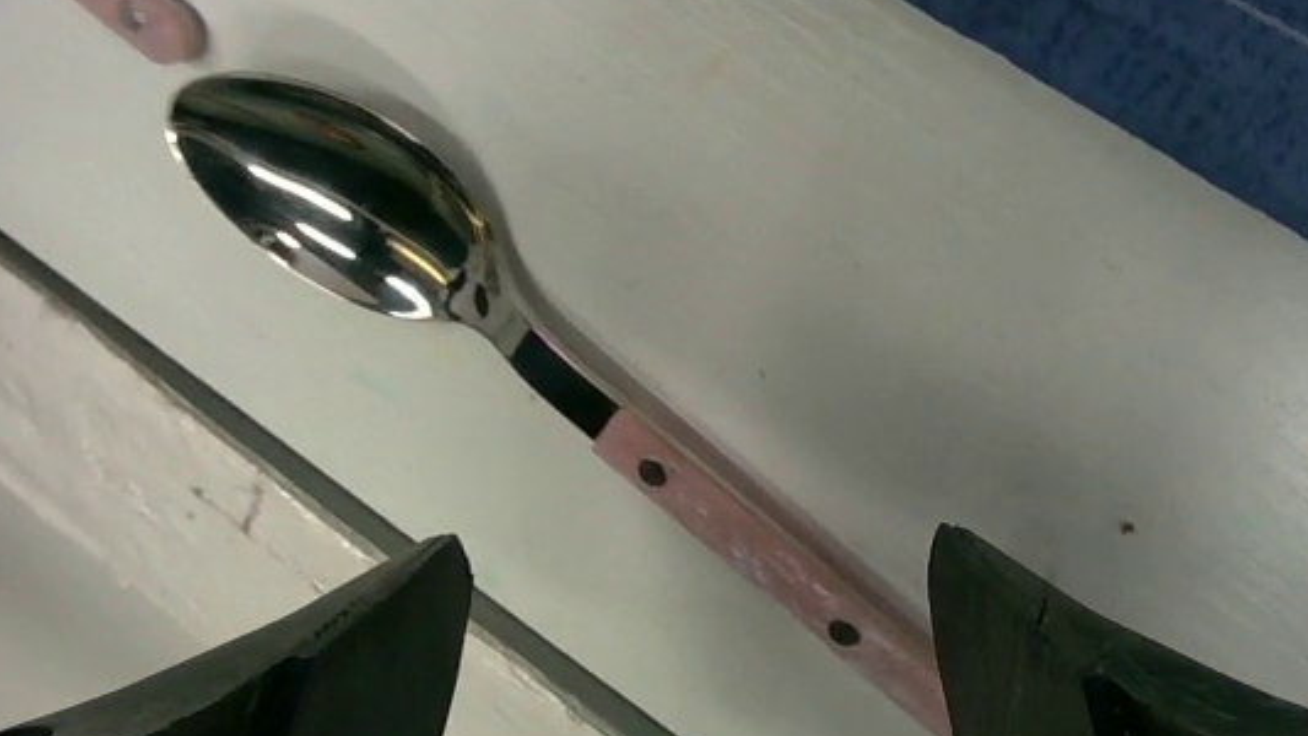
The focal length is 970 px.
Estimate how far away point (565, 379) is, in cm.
18.3
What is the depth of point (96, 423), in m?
0.264
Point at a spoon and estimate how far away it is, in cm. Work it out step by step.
Pixel: (349, 219)
Opposite edges: (187, 85), (883, 584)
Size in pixels = √((883 - 187)² + (584 - 85)²) = 856 px
Actual size ≈ 15.4 cm
Depth = focal length · actual size / size in pixels = 970 · 15.4 / 856 = 17.5 cm
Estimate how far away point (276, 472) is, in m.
0.242
